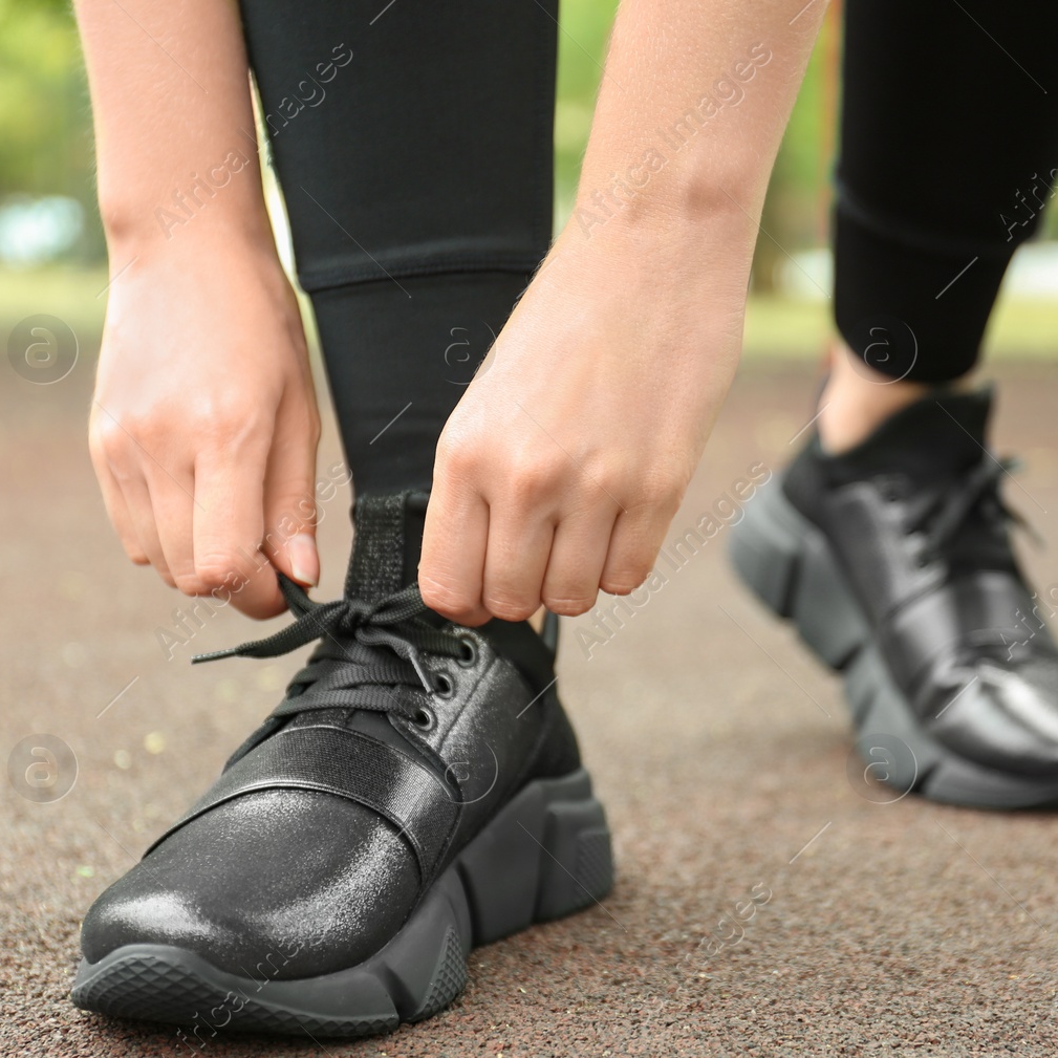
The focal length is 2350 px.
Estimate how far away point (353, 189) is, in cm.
84.7
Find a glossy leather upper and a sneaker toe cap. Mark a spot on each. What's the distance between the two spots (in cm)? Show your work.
Glossy leather upper: at (344, 838), depth: about 78.9 cm
Sneaker toe cap: at (266, 889), depth: about 76.1 cm
Gap across the image: about 2.5 cm
Depth gap = 78.9 - 76.1 = 2.8 cm
Total distance = sqrt(gap across the image^2 + depth gap^2) = sqrt(2.5^2 + 2.8^2) = 3.8 cm
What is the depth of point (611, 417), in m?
0.723
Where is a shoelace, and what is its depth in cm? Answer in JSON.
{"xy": [358, 653], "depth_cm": 85.0}
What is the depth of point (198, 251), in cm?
81.6
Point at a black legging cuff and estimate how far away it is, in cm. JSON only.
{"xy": [406, 364], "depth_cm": 85.1}
